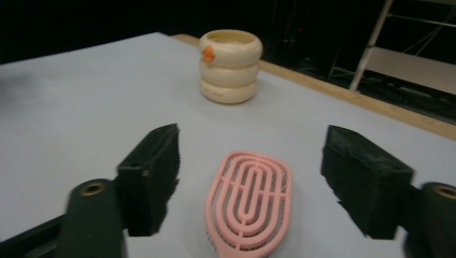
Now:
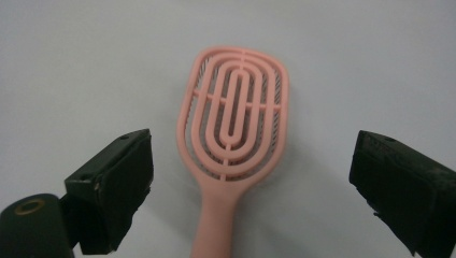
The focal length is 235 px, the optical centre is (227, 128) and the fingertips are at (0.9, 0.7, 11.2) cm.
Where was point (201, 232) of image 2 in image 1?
out of view
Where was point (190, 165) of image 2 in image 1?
[213, 234]
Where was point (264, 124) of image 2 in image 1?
[272, 207]
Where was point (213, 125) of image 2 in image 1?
[233, 205]
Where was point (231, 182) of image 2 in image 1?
[244, 251]
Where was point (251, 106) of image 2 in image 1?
[263, 193]
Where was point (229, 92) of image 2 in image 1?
[247, 182]
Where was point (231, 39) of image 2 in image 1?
[250, 148]
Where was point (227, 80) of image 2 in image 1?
[246, 173]
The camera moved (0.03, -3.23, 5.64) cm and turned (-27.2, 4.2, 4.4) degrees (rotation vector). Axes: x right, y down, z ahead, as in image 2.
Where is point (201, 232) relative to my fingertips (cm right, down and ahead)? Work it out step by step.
Match in image 1: out of view, so can't triangulate
Depth by eye ≈ 13.4 cm
Right of the camera = (x − centre x) × depth / focal length = (201 − 227) × 13.4 / 235 = -1.5 cm
Down from the camera = (y − centre y) × depth / focal length = (232 − 128) × 13.4 / 235 = 5.9 cm
Offset = (right, down, depth) − fingertips = (-1.5, 5.9, 13.4) − (0.9, 0.7, 11.2) = (-2.4, 5.2, 2.2) cm
Would the fingertips close on that exact spot? no
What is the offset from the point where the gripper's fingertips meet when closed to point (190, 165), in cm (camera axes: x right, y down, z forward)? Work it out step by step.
Match in image 1: (213, 234)
Lens distortion: small
Without the rotation = (213, 234) rotated by (27.2, -4.2, -4.4) degrees = (201, 118)
Parallax in y = 118 − 165 = -47 px
Pixels from centre = 118 − 128 = -10 px
Depth = (focal length × move down − pixels from centre × move ahead) / parallax = (235 × (-3.23) − (-10) × 5.64) / (-47) = (-759.05 − (-56.4)) / (-47) = -702.65 / (-47) = 14.9 cm
Right of the camera = (x − centre x) × depth / focal length = (190 − 227) × 14.9 / 235 = -2.3 cm
Down from the camera = (y − centre y) × depth / focal length = (165 − 128) × 14.9 / 235 = 2.3 cm
Offset = (right, down, depth) − fingertips = (-2.3, 2.3, 14.9) − (0.9, 0.7, 11.2) = (-3.2, 1.6, 3.7) cm
Would the fingertips close on that exact spot? no
